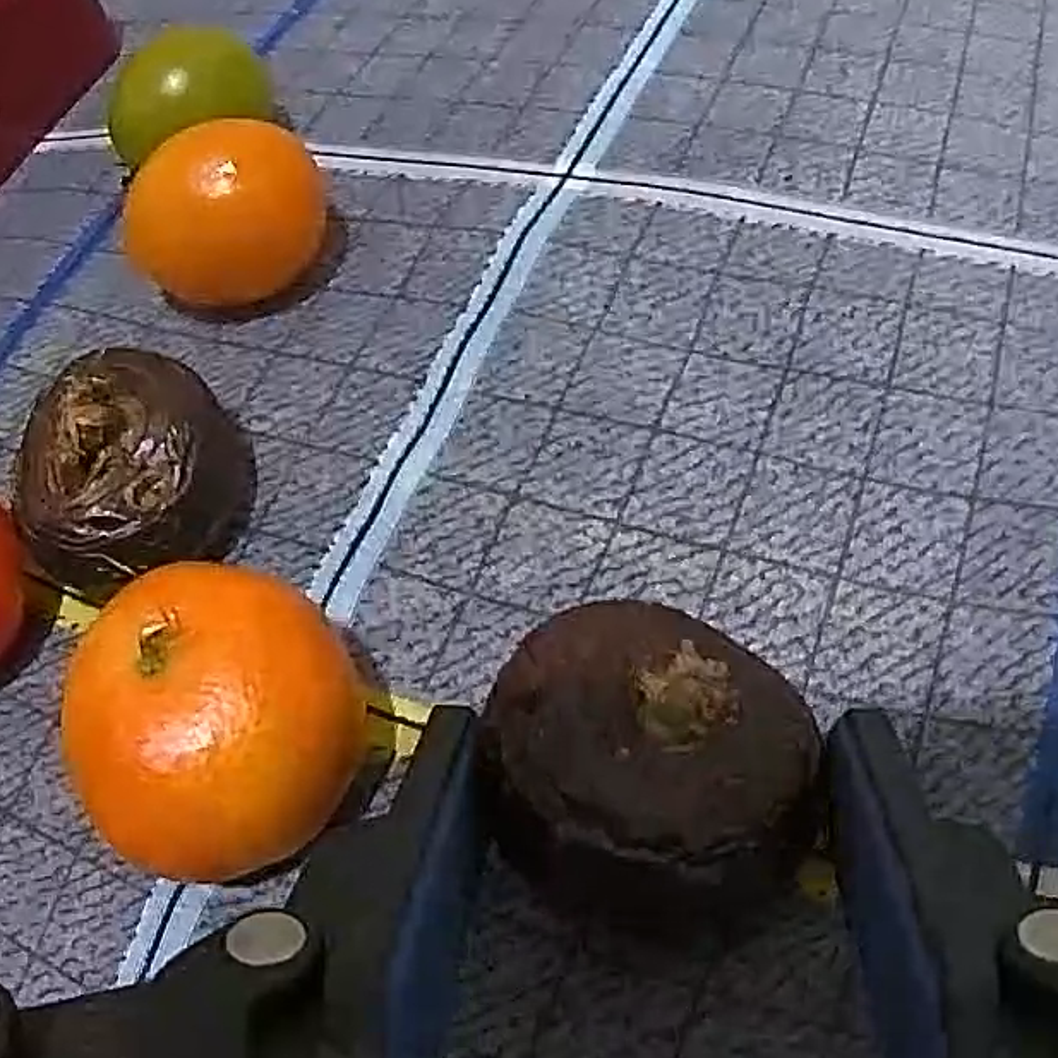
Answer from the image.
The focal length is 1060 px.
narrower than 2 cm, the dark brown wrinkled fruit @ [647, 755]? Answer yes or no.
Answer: no
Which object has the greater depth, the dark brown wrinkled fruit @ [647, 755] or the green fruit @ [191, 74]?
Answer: green fruit
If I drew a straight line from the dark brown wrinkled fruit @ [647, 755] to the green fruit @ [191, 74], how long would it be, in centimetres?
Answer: 16.7
